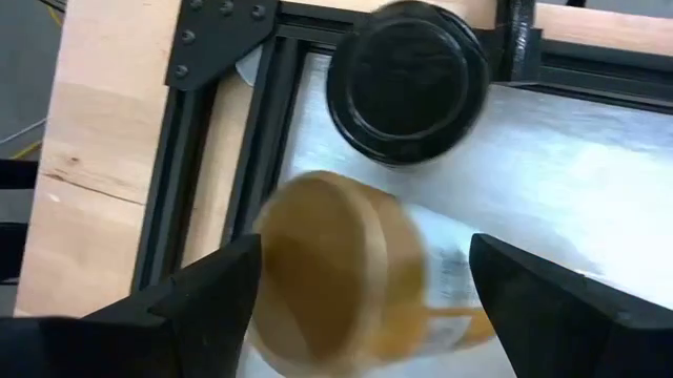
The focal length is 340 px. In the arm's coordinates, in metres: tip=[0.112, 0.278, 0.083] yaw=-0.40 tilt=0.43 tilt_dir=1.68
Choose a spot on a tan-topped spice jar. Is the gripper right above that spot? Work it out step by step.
Tan-topped spice jar: at (337, 274)
Where the gripper would land: (370, 251)
Error right in the image ≈ -0.008 m
Error up in the image ≈ -0.004 m
Image right, in the arm's axes = (cos(yaw), sin(yaw)) = (cos(-0.40), sin(-0.40)) = (0.921, -0.389)
Image up, in the arm's axes = (-sin(yaw), cos(yaw)) = (0.389, 0.921)
Move = error right · image right + error up · image up = -0.008 · (0.921, -0.389) + (-0.004) · (0.389, 0.921) = (-0.009, -0.001) m
Goal = tip + move = (0.112, 0.278) + (-0.009, -0.001) = (0.103, 0.277) m
Distance to move = √((-0.009)² + (-0.001)²) = 0.009 m
Lined up (within 0.02 m)? 0.009 < 0.02, so yes
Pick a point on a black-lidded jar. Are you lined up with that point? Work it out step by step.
Black-lidded jar: at (409, 78)
Where the gripper would land: (370, 251)
Error right in the image ≈ 0.013 m
Error up in the image ≈ 0.049 m
Image right, in the arm's axes = (cos(yaw), sin(yaw)) = (cos(-0.40), sin(-0.40)) = (0.921, -0.389)
Image up, in the arm's axes = (-sin(yaw), cos(yaw)) = (0.389, 0.921)
Move = error right · image right + error up · image up = 0.013 · (0.921, -0.389) + 0.049 · (0.389, 0.921) = (0.031, 0.040) m
Goal = tip + move = (0.112, 0.278) + (0.031, 0.040) = (0.143, 0.318) m
Distance to move = √(0.031² + 0.040²) = 0.051 m
Lined up (within 0.02 m)? 0.051 ≥ 0.02, so no
